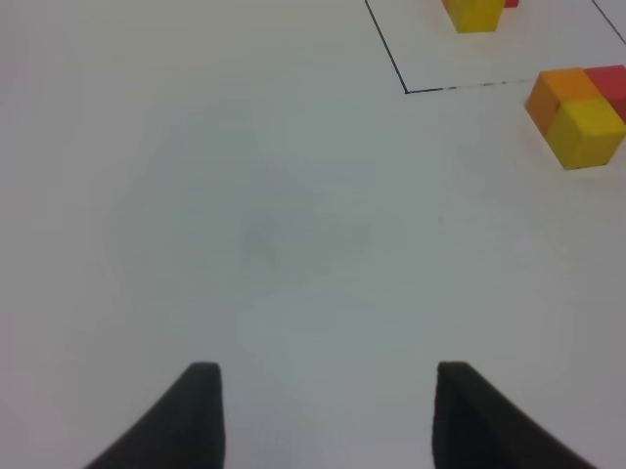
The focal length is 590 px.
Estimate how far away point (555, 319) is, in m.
0.41
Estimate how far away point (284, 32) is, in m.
0.60
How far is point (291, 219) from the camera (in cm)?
45.2
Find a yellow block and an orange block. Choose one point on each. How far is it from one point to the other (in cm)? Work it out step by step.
Yellow block: pixel (585, 136), depth ~ 47.2 cm
Orange block: pixel (558, 87), depth ~ 50.5 cm
Gap across the image ~ 4.8 cm
Depth gap = 50.5 - 47.2 = 3.3 cm
Distance = sqrt(gap across the image**2 + depth gap**2) = sqrt(4.8**2 + 3.3**2) = 5.8 cm
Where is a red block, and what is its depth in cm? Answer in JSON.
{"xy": [609, 78], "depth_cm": 51.0}
